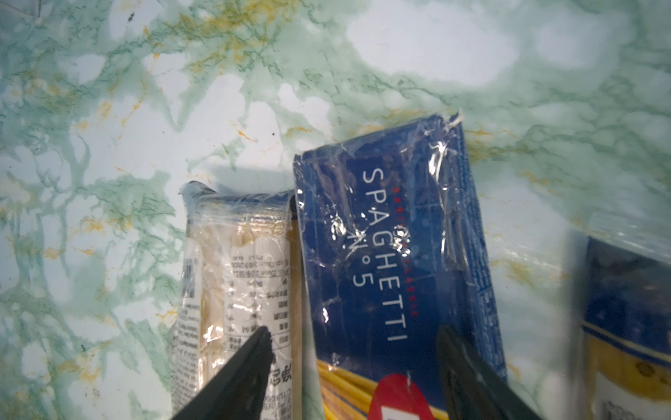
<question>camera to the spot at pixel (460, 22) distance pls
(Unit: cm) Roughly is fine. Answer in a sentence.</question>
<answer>From where the picture was taken, the spot at pixel (460, 22) is about 12 centimeters away.</answer>
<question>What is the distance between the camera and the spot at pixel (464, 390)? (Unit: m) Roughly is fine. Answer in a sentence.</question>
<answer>Looking through the camera, the spot at pixel (464, 390) is about 0.07 meters away.</answer>
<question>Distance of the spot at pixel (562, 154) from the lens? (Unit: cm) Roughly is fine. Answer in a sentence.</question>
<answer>The spot at pixel (562, 154) is at a depth of 10 centimeters.</answer>
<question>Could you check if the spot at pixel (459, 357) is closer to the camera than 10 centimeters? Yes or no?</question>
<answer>Yes</answer>
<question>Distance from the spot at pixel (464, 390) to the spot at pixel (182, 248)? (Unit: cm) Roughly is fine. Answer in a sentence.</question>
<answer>Measured in 3D, the distance from the spot at pixel (182, 248) to the spot at pixel (464, 390) is 19 centimeters.</answer>
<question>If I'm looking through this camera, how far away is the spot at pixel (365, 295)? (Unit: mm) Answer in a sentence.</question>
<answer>The depth of the spot at pixel (365, 295) is 96 millimeters.</answer>
